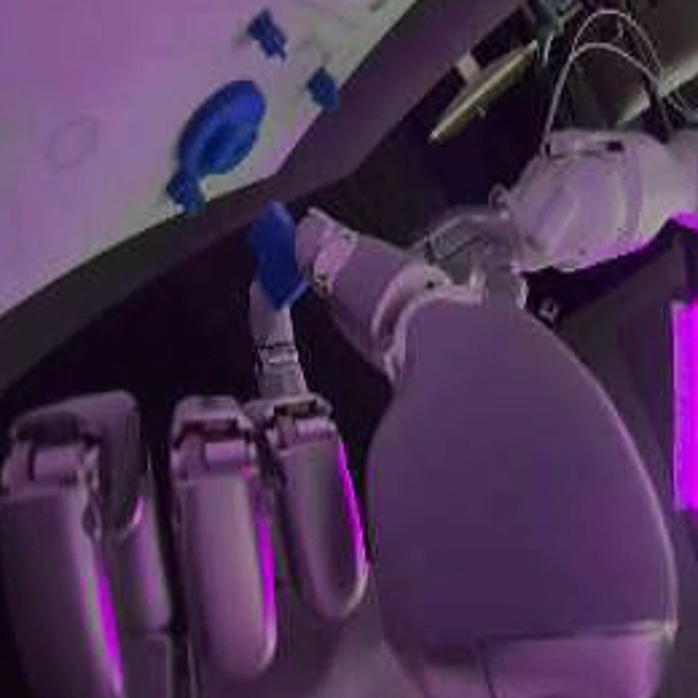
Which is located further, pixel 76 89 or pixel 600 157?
pixel 600 157

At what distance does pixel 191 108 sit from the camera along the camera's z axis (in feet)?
0.56

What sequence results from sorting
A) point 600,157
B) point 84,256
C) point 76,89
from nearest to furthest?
point 76,89 < point 84,256 < point 600,157

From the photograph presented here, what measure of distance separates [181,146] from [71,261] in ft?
0.28

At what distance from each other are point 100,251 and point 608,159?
42.2cm

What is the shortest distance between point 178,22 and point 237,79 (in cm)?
7.1

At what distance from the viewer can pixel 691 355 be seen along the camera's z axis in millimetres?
548

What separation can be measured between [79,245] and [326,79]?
0.20 meters

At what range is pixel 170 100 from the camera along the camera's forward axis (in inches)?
5.99

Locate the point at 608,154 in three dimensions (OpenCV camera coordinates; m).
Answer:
(0.247, -0.154, 0.276)

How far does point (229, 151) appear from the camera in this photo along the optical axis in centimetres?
20.2

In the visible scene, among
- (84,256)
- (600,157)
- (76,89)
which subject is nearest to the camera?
(76,89)

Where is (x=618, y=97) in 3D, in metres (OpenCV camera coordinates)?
(1.051, -0.814, 1.057)

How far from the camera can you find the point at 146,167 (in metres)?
0.18

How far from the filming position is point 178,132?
0.587 ft

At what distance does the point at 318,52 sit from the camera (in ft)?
0.73

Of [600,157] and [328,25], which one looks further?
[600,157]

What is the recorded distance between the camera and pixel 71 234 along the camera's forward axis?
0.16m

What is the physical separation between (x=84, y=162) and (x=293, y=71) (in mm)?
149

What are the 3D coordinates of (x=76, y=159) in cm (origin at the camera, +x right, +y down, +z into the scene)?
(-12.0, -6.7, 12.6)

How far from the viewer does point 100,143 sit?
0.435 ft

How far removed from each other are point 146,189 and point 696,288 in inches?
36.32
